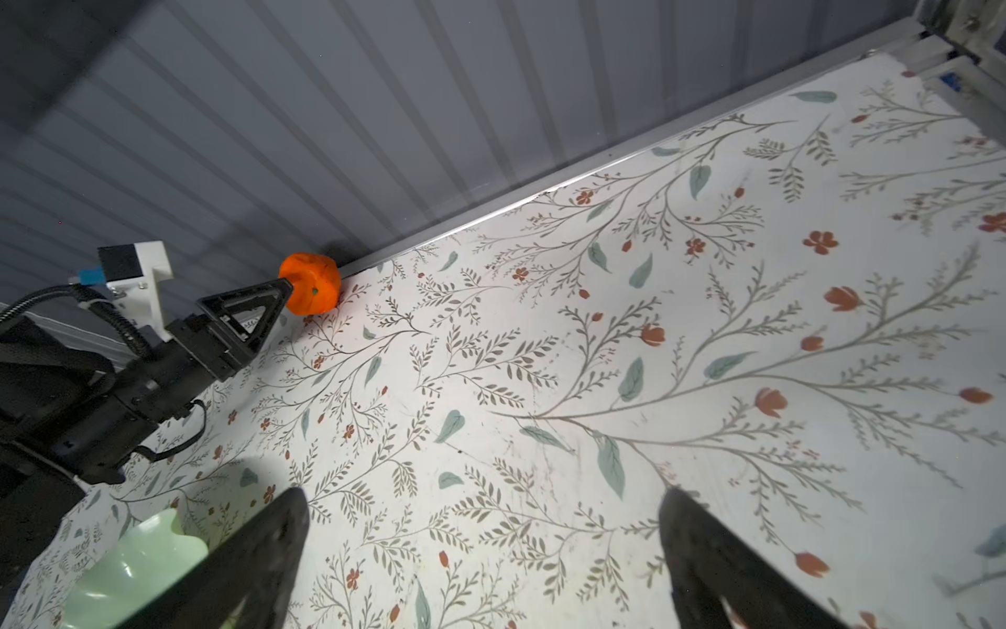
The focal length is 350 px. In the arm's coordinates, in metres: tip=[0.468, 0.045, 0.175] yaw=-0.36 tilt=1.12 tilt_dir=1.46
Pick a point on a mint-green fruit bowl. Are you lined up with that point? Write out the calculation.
Mint-green fruit bowl: at (155, 553)
Going straight down, the gripper lands at: (600, 536)
Error right in the image ≈ -0.408 m
Error up in the image ≈ -0.006 m
Image right, in the arm's axes = (cos(yaw), sin(yaw)) = (cos(-0.36), sin(-0.36)) = (0.936, -0.352)
Image up, in the arm's axes = (-sin(yaw), cos(yaw)) = (0.352, 0.936)
Move = error right * image right + error up * image up = -0.408 * (0.936, -0.352) + (-0.006) * (0.352, 0.936) = (-0.384, 0.138) m
Target = tip + move = (0.468, 0.045) + (-0.384, 0.138) = (0.084, 0.183) m
Distance to move = sqrt((-0.384)^2 + 0.138^2) = 0.408 m
Lined up (within 0.02 m)? 0.408 >= 0.02, so no
